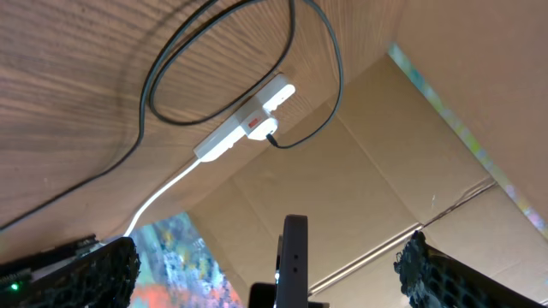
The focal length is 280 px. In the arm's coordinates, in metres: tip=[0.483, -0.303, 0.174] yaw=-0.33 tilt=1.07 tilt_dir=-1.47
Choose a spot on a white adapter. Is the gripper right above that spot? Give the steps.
White adapter: pixel (252, 122)
Going straight down, the gripper lands at: (271, 252)
Error right in the picture ≈ 0.062 m (as if seen from straight overhead; perspective puts the point's pixel left of the landing spot)
Error up in the picture ≈ -0.323 m (as if seen from straight overhead; perspective puts the point's pixel above the landing spot)
Picture right, in the arm's axes = (cos(yaw), sin(yaw)) = (cos(-0.33), sin(-0.33)) = (0.946, -0.324)
Picture up, in the arm's axes = (-sin(yaw), cos(yaw)) = (0.324, 0.946)
Move = error right × picture right + error up × picture up = 0.062 × (0.946, -0.324) + (-0.323) × (0.324, 0.946) = (-0.046, -0.326) m
Target = tip + move = (0.483, -0.303) + (-0.046, -0.326) = (0.437, -0.629) m
Length of the move = √((-0.046)² + (-0.326)²) = 0.329 m
Lined up (within 0.02 m)? 0.329 ≥ 0.02, so no
